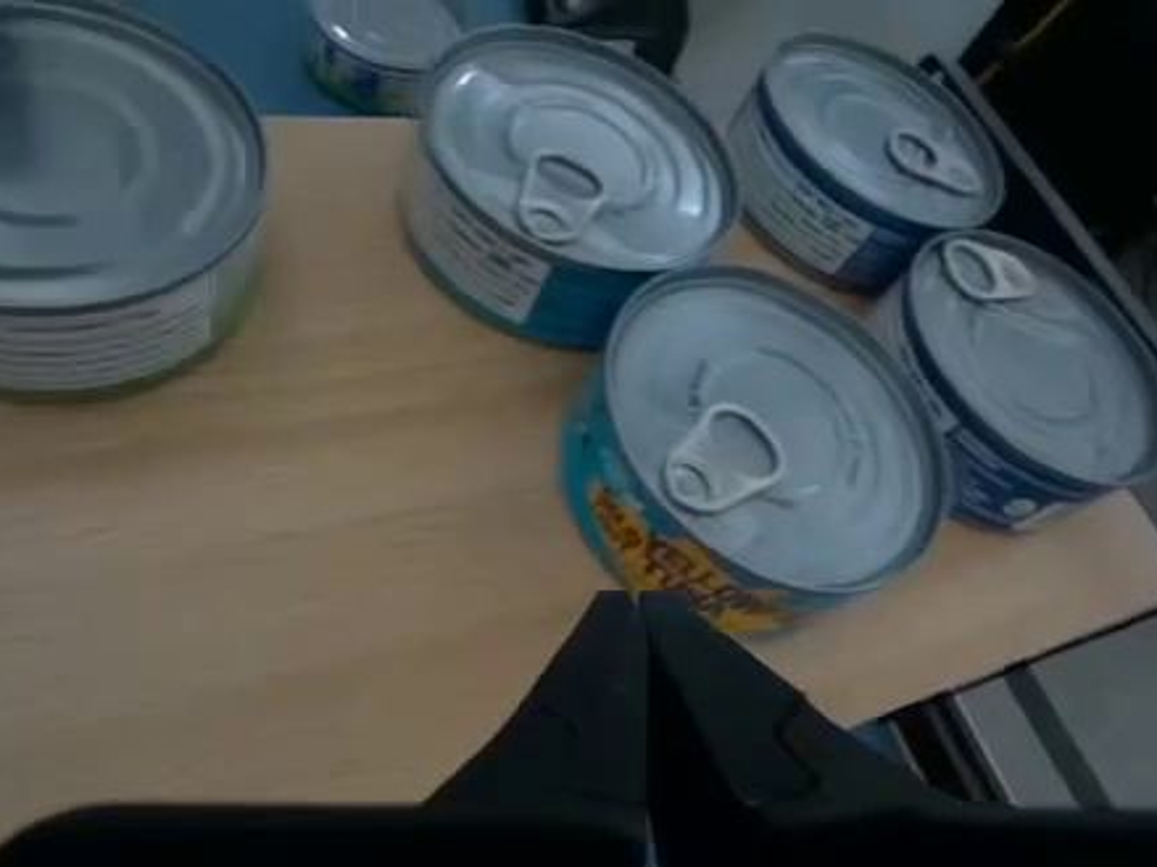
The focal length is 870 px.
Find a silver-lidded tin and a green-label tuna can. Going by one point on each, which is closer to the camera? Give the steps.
Silver-lidded tin: pixel (378, 40), depth: about 47.6 cm
Green-label tuna can: pixel (755, 449), depth: about 18.8 cm
Compare the depths: 18.8 < 47.6
Closer to the camera: green-label tuna can
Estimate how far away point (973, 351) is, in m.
0.228
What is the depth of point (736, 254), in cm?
26.1
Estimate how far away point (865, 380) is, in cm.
20.9
